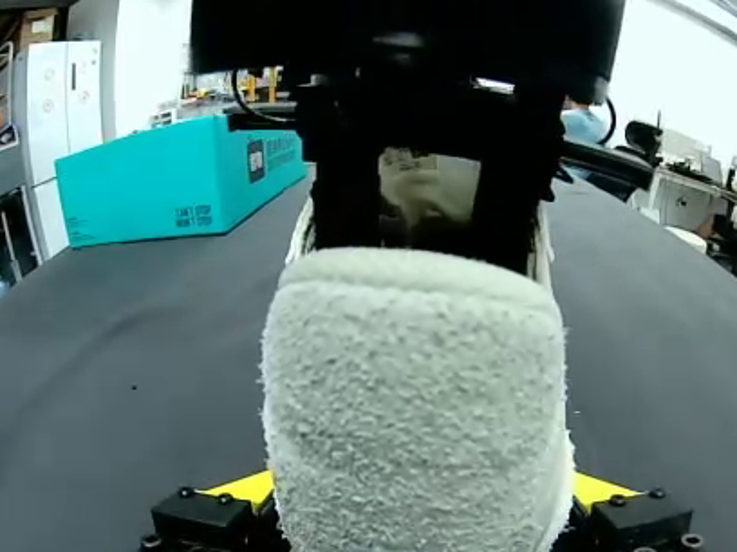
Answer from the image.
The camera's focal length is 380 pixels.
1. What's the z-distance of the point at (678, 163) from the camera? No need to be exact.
Close to 228 centimetres.
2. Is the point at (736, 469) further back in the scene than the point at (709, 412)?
no
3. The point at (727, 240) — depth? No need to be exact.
That's 219 centimetres.
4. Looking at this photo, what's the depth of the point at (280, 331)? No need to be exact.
The camera is 6 centimetres from the point at (280, 331).
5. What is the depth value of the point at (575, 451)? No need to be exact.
That's 14 centimetres.
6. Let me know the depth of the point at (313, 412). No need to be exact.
Somewhere near 5 centimetres.
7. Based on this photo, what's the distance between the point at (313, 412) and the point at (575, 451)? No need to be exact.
~15 centimetres
